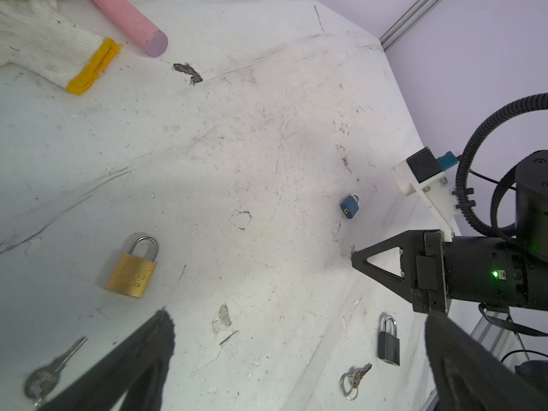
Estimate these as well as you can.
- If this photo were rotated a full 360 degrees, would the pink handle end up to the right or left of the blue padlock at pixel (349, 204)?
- left
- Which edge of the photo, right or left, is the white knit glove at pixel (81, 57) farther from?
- right
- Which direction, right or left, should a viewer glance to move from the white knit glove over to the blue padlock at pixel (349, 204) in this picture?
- right
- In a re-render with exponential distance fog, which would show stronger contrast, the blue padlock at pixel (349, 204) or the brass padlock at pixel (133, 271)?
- the brass padlock
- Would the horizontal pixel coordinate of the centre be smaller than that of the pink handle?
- no
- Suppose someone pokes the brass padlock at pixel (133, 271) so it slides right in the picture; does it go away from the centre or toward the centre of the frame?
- toward the centre
